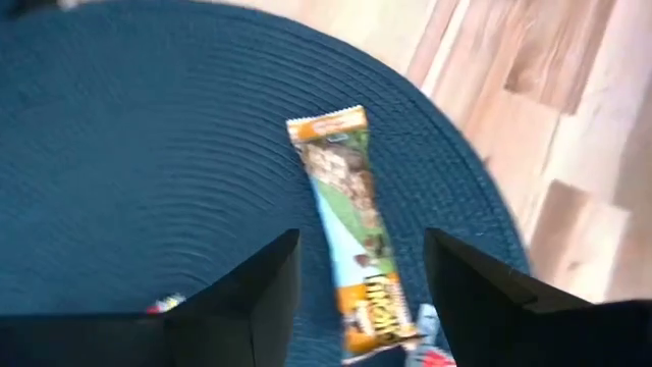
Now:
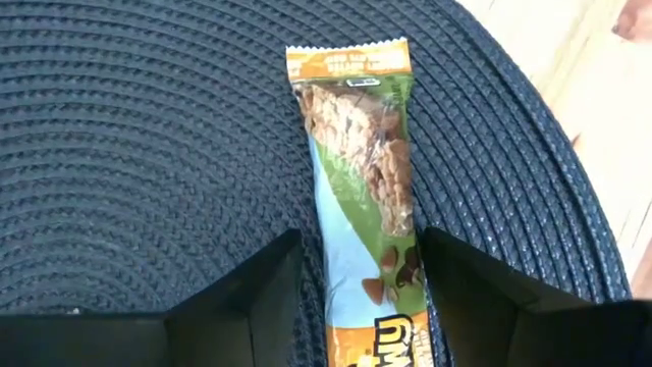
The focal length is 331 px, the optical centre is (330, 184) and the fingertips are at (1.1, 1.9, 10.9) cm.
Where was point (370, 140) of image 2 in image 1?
[346, 173]
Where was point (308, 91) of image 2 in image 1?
[305, 148]
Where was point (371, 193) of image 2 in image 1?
[351, 204]
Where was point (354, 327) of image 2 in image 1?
[351, 285]
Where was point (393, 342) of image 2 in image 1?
[377, 290]
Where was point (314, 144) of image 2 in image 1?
[313, 179]
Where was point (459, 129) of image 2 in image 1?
[410, 160]
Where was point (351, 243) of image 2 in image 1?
[346, 236]
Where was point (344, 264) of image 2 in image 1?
[343, 249]
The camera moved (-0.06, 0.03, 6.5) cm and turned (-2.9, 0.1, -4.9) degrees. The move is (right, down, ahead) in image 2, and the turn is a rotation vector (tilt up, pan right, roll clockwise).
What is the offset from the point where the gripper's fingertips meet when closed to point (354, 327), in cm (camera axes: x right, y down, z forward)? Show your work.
Match in image 1: (351, 285)
Lens distortion: small
Corrected for the turn = (351, 285) rotated by (2.9, -0.1, 4.9) degrees = (342, 268)
Disparity in y = 268 − 327 = -59 px
Pixels from centre = 268 − 184 = 84 px
Depth = (focal length × move down − pixels from centre × move ahead) ÷ disparity = (331 × 0.03 − 84 × 6.5) ÷ (-59) = (9.93 − 546) ÷ (-59) = -536.07 ÷ (-59) = 9.1 cm
Right of the camera = (x − centre x) × depth ÷ focal length = (354 − 330) × 9.1 ÷ 331 = 0.7 cm
Down from the camera = (y − centre y) × depth ÷ focal length = (327 − 184) × 9.1 ÷ 331 = 3.9 cm
From the fingertips = (right, down, depth) − fingertips = (0.7, 3.9, 9.1) − (1.1, 1.9, 10.9) = (-0.4, 2.0, -1.8) cm
Between the fingers? maybe
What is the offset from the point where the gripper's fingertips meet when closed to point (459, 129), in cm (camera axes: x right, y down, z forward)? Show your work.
Match in image 1: (410, 160)
Lens distortion: small
Corrected for the turn = (410, 160) rotated by (2.9, -0.1, 4.9) degrees = (412, 150)
Disparity in x = 412 − 459 = -47 px
Pixels from centre = 412 − 330 = 82 px
Depth = (focal length × move right − pixels from centre × move ahead) ÷ disparity = (331 × (-0.06) − 82 × 6.5) ÷ (-47) = (-19.86 − 533) ÷ (-47) = -552.86 ÷ (-47) = 11.8 cm
Right of the camera = (x − centre x) × depth ÷ focal length = (459 − 330) × 11.8 ÷ 331 = 4.6 cm
Down from the camera = (y − centre y) × depth ÷ focal length = (129 − 184) × 11.8 ÷ 331 = -2.0 cm
From the fingertips = (right, down, depth) − fingertips = (4.6, -2.0, 11.8) − (1.1, 1.9, 10.9) = (3.5, -3.9, 0.9) cm
Between the fingers? no
